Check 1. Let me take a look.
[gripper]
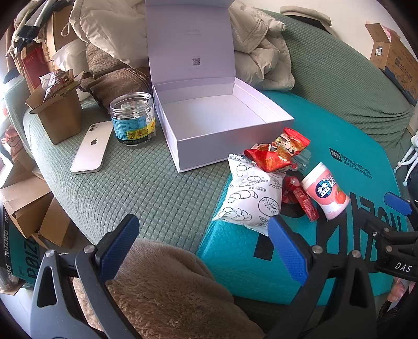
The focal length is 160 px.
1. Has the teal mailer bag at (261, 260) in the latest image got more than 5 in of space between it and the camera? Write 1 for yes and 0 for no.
1
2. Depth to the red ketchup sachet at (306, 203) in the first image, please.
7.9 in
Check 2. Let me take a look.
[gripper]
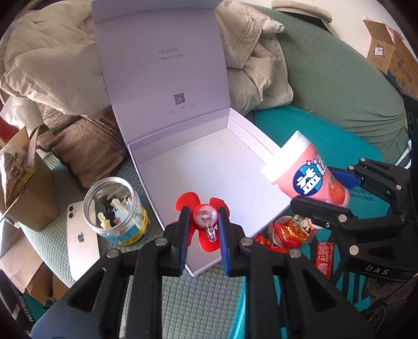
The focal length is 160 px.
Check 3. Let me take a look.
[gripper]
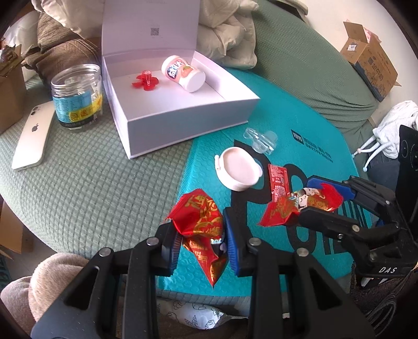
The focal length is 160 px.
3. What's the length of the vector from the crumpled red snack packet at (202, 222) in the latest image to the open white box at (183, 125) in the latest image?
5.4 in
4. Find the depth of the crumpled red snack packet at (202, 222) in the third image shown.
3.7 in
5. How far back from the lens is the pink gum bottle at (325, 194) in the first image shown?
7.2 in
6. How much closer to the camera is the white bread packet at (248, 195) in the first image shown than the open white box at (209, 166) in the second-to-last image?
4.9 in
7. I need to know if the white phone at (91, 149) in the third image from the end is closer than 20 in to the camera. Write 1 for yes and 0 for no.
1
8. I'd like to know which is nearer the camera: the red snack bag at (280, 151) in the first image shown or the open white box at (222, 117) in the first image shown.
the red snack bag
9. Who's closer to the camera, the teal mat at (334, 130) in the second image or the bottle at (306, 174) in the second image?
the bottle
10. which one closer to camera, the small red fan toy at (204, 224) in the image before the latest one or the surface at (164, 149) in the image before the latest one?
the small red fan toy at (204, 224) in the image before the latest one
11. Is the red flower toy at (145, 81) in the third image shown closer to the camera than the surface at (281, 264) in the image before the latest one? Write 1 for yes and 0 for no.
0
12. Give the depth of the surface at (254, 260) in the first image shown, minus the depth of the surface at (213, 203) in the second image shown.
1.3 in
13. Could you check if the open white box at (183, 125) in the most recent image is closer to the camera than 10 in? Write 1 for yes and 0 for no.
1
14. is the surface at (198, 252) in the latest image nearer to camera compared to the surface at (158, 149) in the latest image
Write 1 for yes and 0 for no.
1
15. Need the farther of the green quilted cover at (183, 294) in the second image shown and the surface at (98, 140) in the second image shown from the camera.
the surface at (98, 140) in the second image shown
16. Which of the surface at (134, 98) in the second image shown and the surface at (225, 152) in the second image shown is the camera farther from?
the surface at (225, 152) in the second image shown
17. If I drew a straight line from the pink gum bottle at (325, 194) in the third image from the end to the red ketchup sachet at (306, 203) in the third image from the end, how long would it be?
1.3 in
